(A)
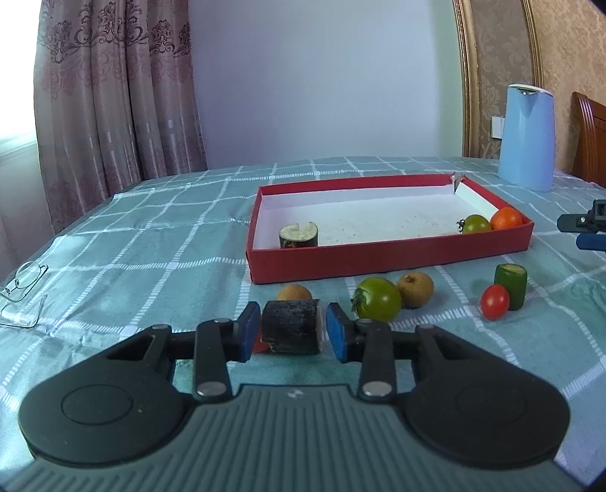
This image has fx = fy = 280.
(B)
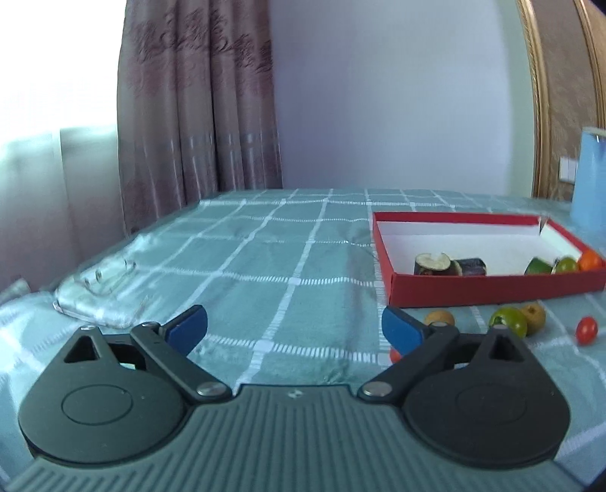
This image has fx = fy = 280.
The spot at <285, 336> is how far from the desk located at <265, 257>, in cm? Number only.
15.5
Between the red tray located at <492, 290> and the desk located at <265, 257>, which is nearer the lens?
red tray
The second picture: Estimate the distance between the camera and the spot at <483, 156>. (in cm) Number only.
97.4
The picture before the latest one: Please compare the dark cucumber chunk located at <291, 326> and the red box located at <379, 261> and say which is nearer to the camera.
dark cucumber chunk
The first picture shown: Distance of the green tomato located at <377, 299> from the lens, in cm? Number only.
17.8
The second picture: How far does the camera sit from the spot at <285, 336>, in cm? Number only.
21.0
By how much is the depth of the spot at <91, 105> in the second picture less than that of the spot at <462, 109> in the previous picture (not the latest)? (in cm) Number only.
30.1
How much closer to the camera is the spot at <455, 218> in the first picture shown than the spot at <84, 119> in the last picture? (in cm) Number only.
31.3
